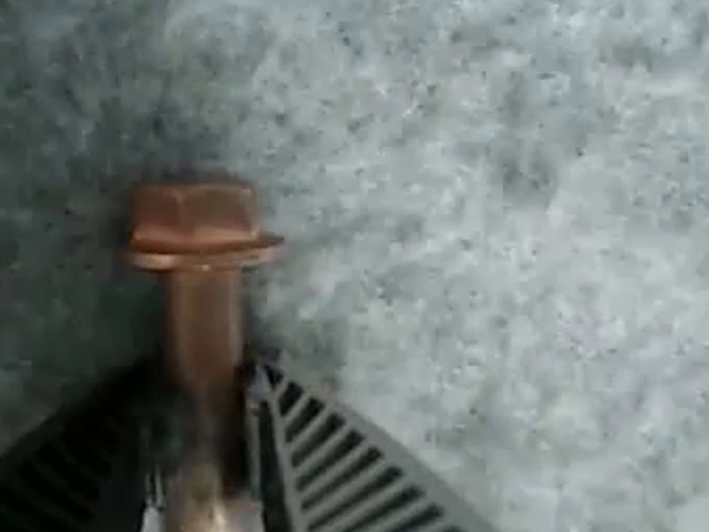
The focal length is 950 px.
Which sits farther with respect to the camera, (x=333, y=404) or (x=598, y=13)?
(x=598, y=13)

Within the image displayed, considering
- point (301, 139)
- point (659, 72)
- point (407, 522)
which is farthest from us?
point (659, 72)

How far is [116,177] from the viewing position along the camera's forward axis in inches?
4.41

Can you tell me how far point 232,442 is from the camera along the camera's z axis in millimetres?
115

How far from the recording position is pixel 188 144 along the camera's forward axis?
0.12m

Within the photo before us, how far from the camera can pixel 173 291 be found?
11.1cm

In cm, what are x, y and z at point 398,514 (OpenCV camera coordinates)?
(0.4, 2.5, 9.8)

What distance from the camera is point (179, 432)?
113mm

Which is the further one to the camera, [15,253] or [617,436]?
[617,436]

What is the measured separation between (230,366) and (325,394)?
0.039 ft

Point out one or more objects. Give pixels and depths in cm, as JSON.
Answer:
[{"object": "bolt", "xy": [198, 244], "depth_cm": 10.9}]

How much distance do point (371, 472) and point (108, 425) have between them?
0.03m

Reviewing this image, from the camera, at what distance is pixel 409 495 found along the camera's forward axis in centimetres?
10.0

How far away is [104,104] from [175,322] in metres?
0.03

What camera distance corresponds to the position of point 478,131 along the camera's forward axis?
131 millimetres

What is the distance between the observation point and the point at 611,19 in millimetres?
138

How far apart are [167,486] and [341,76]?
0.06m

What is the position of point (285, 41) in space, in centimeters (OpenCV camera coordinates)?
(-0.9, -2.8, 11.9)
